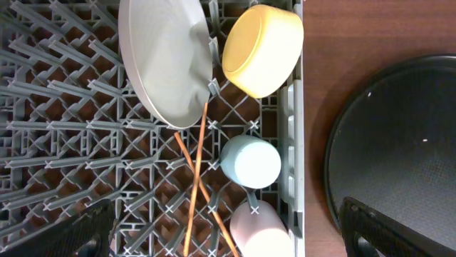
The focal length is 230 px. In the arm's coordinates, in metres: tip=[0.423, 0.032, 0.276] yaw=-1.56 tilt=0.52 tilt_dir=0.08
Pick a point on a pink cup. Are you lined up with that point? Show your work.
Pink cup: pixel (258, 231)
Spot straight below the gripper: (233, 168)
Error right in the picture ≈ 0.030 m
Error up in the picture ≈ -0.074 m
Picture right, in the arm's axes = (cos(yaw), sin(yaw)) = (cos(-1.56), sin(-1.56)) = (0.011, -1.000)
Picture up, in the arm's axes = (-sin(yaw), cos(yaw)) = (1.000, 0.011)
Move = error right * picture right + error up * picture up = 0.030 * (0.011, -1.000) + (-0.074) * (1.000, 0.011) = (-0.074, -0.031) m
New position = tip + move = (0.423, 0.032) + (-0.074, -0.031) = (0.349, 0.001) m
Distance to move = sqrt((-0.074)^2 + (-0.031)^2) = 0.080 m
Lined up (within 0.02 m)? 0.080 >= 0.02, so no
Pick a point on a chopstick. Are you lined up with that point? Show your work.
Chopstick: pixel (217, 218)
Spot straight below the gripper: (233, 168)
Error right in the picture ≈ -0.023 m
Error up in the picture ≈ -0.080 m
Picture right, in the arm's axes = (cos(yaw), sin(yaw)) = (cos(-1.56), sin(-1.56)) = (0.011, -1.000)
Picture up, in the arm's axes = (-sin(yaw), cos(yaw)) = (1.000, 0.011)
Move = error right * picture right + error up * picture up = -0.023 * (0.011, -1.000) + (-0.080) * (1.000, 0.011) = (-0.080, 0.022) m
New position = tip + move = (0.423, 0.032) + (-0.080, 0.022) = (0.343, 0.054) m
Distance to move = sqrt((-0.080)^2 + 0.022^2) = 0.083 m
Lined up (within 0.02 m)? 0.083 >= 0.02, so no
